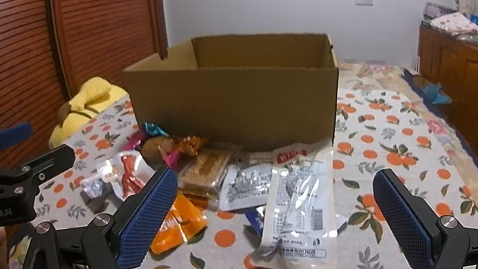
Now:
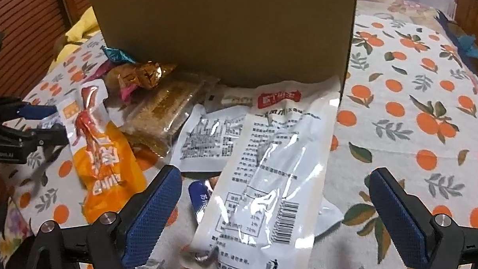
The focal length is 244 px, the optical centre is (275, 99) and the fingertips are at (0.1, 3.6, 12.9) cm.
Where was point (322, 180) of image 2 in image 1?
[332, 199]
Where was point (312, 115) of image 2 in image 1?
[318, 161]
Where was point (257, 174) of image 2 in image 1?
[293, 196]
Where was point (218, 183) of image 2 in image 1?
[267, 208]
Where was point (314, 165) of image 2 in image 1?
[326, 190]
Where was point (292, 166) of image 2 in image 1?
[313, 190]
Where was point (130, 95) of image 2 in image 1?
[176, 160]
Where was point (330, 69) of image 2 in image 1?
[323, 133]
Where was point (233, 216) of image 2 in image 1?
[285, 220]
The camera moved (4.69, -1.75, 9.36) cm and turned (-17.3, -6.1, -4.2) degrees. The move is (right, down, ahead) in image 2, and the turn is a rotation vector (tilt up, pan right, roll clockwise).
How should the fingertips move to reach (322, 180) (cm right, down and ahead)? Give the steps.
In image 1: (332, 199)
Lens distortion: too large to triangulate
Depth by eye ≈ 13.5 cm
Right of the camera ≈ 2.8 cm
Down from the camera ≈ 4.7 cm
From the fingertips = (right, down, depth) - fingertips = (2.8, 4.7, 13.5) - (0.1, 3.6, 12.9) = (2.7, 1.1, 0.6) cm
Between the fingers? maybe
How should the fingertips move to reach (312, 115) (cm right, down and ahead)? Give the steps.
In image 1: (318, 161)
Lens distortion: small
Without the rotation = (318, 161) rotated by (17.3, 6.1, 4.2) degrees = (342, 90)
Parallax in x = 342 - 312 = 30 px
Pixels from centre = 342 - 275 = 67 px
Depth = (focal length × move right - pixels from centre × move ahead) / parallax = (244 × 4.69 - 67 × 9.36) / 30 = (1144.36 - 627.12) / 30 = 517.24 / 30 = 17.2 cm
Right of the camera = (x - centre x) × depth / focal length = (312 - 275) × 17.2 / 244 = 2.6 cm
Down from the camera = (y - centre y) × depth / focal length = (115 - 99) × 17.2 / 244 = 1.1 cm
From the fingertips = (right, down, depth) - fingertips = (2.6, 1.1, 17.2) - (0.1, 3.6, 12.9) = (2.5, -2.5, 4.3) cm
Between the fingers? no
